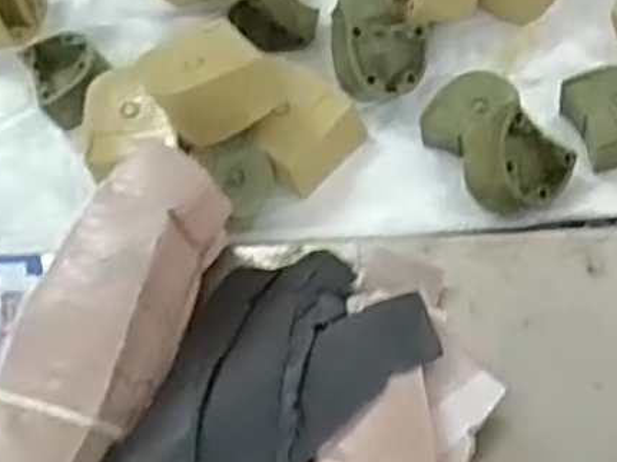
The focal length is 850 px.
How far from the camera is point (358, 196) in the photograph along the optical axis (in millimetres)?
428

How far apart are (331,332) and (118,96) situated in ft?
0.647

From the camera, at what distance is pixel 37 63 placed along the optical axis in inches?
19.75

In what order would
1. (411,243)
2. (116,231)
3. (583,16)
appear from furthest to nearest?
1. (583,16)
2. (411,243)
3. (116,231)

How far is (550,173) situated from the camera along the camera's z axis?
1.295 feet

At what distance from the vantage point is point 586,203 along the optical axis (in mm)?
398

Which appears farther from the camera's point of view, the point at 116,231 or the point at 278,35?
the point at 278,35

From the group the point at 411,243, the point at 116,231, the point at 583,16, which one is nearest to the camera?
the point at 116,231

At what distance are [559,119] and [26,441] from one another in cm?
28.8

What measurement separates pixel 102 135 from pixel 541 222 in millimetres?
223

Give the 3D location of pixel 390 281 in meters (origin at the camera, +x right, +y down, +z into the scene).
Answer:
(0.036, 0.022, 0.370)

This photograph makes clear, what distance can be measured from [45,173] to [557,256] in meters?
0.281

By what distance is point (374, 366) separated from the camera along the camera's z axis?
1.066 feet

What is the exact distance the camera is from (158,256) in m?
0.335

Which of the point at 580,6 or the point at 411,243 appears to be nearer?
the point at 411,243

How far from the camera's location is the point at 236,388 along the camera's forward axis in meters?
0.321

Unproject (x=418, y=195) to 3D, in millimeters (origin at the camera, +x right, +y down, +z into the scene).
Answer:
(55, -18, 422)

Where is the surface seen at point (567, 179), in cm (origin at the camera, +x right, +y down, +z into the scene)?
(12.5, -2.5, 39.9)

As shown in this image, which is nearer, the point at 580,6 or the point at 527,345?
the point at 527,345

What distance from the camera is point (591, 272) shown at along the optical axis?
36.3cm

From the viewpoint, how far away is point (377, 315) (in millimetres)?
338

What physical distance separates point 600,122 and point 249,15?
7.82 inches

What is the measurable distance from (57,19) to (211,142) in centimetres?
17.2
